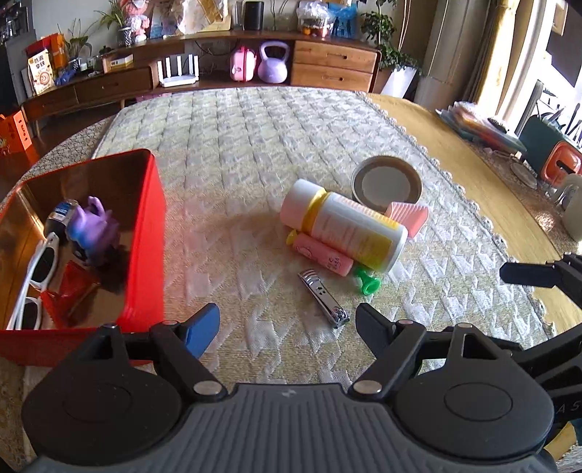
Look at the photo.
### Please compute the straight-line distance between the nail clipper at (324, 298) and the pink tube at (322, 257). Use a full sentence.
The direct distance between the nail clipper at (324, 298) and the pink tube at (322, 257) works out to 3.6 centimeters.

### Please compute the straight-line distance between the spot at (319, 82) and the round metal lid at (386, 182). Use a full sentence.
The direct distance between the spot at (319, 82) and the round metal lid at (386, 182) works out to 144.8 centimeters.

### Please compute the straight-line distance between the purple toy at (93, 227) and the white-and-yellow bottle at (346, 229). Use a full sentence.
The direct distance between the purple toy at (93, 227) and the white-and-yellow bottle at (346, 229) works out to 20.0 centimeters.

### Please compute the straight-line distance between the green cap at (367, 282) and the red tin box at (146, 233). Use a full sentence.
The direct distance between the green cap at (367, 282) and the red tin box at (146, 233) works out to 17.3 centimeters.

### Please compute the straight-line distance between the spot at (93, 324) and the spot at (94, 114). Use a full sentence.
The direct distance between the spot at (93, 324) and the spot at (94, 114) works out to 200.8 centimeters.

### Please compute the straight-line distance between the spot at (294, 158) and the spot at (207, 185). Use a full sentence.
The direct distance between the spot at (294, 158) and the spot at (207, 185) works out to 11.8 centimeters.

